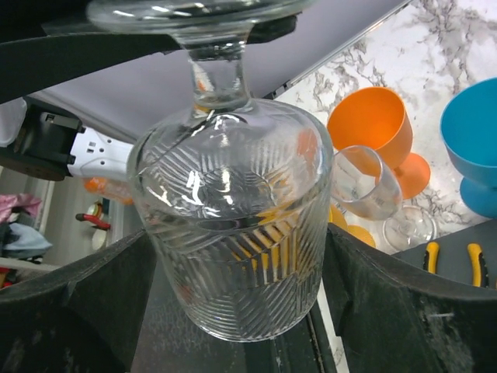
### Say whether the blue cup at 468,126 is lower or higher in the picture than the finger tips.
higher

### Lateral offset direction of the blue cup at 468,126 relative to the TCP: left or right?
right

